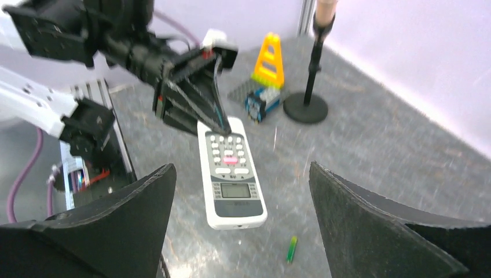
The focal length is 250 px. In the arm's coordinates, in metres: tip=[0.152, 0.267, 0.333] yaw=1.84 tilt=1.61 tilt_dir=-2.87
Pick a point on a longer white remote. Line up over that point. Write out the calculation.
Longer white remote: pixel (234, 201)
Going straight down, the gripper lands at: (240, 224)
Error right in the image ~ -0.007 m
Error up in the image ~ 0.021 m
Image right, in the arm's axes = (cos(yaw), sin(yaw)) = (cos(1.84), sin(1.84)) = (-0.266, 0.964)
Image up, in the arm's axes = (-sin(yaw), cos(yaw)) = (-0.964, -0.266)
Move = error right * image right + error up * image up = -0.007 * (-0.266, 0.964) + 0.021 * (-0.964, -0.266) = (-0.018, -0.012) m
Goal = tip + move = (0.152, 0.267) + (-0.018, -0.012) = (0.134, 0.255) m
Distance to move = sqrt((-0.018)**2 + (-0.012)**2) = 0.022 m
Lined up already (within 0.02 m)? 0.022 >= 0.02, so no
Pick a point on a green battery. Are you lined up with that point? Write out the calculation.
Green battery: pixel (290, 255)
Going straight down, the gripper lands at: (240, 224)
Error right in the image ~ 0.084 m
Error up in the image ~ 0.046 m, after correcting for the viewing angle (in raw pixels, the point is below the landing spot)
Image right, in the arm's axes = (cos(yaw), sin(yaw)) = (cos(1.84), sin(1.84)) = (-0.266, 0.964)
Image up, in the arm's axes = (-sin(yaw), cos(yaw)) = (-0.964, -0.266)
Move = error right * image right + error up * image up = 0.084 * (-0.266, 0.964) + 0.046 * (-0.964, -0.266) = (-0.067, 0.069) m
Goal = tip + move = (0.152, 0.267) + (-0.067, 0.069) = (0.085, 0.336) m
Distance to move = sqrt((-0.067)**2 + 0.069**2) = 0.096 m
Lined up (within 0.02 m)? 0.096 >= 0.02, so no
